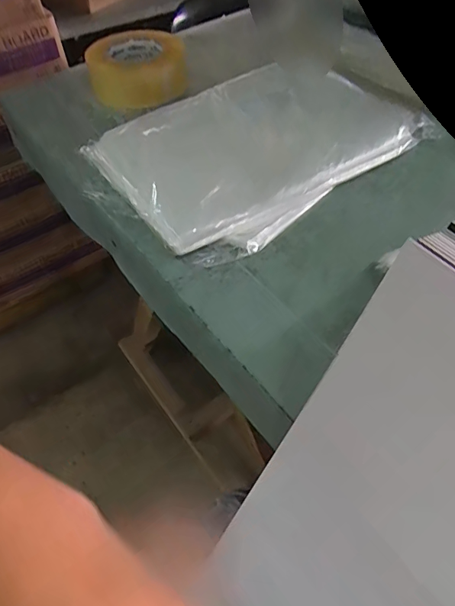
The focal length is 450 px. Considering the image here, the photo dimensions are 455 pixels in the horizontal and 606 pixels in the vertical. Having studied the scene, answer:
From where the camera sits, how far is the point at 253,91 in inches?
24.01

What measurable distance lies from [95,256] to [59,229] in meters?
0.137

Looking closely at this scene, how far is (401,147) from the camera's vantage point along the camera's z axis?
0.544 metres

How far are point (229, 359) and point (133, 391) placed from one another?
902 millimetres

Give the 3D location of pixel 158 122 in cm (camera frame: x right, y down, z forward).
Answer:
(-8.6, -22.6, 56.6)

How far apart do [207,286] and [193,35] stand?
0.668 m

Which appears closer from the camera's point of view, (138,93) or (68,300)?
(138,93)

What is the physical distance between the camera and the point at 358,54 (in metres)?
0.655

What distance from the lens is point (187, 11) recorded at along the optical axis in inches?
47.60

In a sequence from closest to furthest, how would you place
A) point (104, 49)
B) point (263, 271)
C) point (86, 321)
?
point (263, 271)
point (104, 49)
point (86, 321)

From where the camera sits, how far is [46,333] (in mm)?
1288

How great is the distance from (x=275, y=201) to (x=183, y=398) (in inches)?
25.85

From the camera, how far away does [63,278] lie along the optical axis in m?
1.386

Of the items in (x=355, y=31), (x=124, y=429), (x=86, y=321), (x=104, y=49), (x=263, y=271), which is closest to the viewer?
(x=263, y=271)

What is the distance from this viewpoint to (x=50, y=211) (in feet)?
4.280

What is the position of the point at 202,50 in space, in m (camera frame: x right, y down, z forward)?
(-0.045, -0.457, 0.820)

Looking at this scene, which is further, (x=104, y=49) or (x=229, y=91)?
(x=104, y=49)

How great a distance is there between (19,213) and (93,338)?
40.4 centimetres

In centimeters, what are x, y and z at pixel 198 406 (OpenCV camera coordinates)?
(-6.4, 23.3, 102.0)

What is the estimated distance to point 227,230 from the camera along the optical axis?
44.6cm

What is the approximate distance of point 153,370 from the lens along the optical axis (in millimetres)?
1034

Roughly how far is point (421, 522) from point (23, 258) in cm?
130.9

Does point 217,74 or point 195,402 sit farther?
point 195,402
